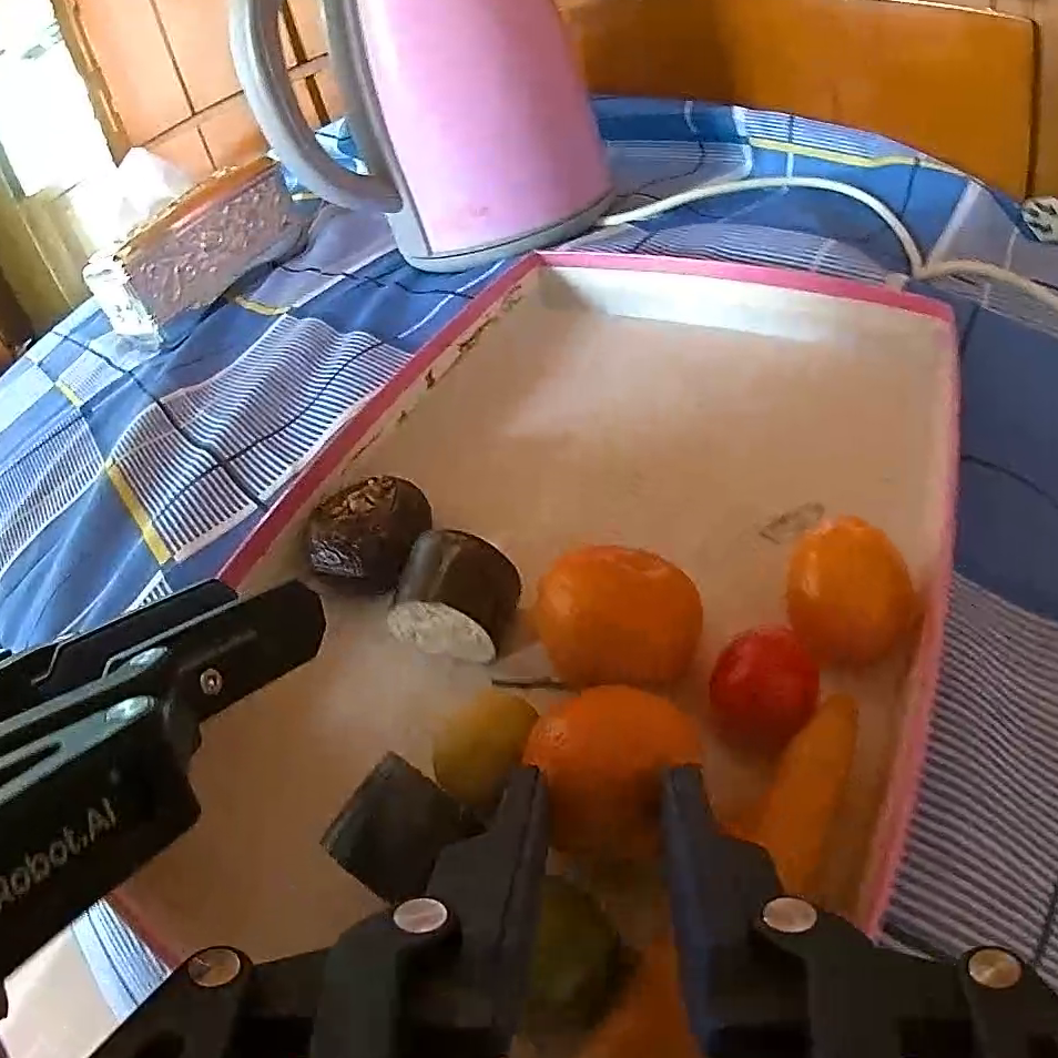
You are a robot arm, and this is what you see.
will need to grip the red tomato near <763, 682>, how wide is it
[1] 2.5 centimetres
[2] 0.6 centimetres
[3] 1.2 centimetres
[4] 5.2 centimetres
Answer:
[1]
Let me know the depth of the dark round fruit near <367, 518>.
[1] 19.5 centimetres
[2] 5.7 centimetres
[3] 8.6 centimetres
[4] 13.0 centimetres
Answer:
[1]
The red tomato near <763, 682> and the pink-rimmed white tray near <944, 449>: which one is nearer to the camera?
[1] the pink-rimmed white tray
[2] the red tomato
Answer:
[2]
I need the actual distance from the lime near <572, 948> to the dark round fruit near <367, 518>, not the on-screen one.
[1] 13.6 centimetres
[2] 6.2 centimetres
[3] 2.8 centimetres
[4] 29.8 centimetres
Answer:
[1]
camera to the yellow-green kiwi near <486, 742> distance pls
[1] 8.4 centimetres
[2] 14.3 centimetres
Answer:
[2]
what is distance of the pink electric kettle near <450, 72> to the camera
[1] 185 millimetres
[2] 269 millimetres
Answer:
[2]
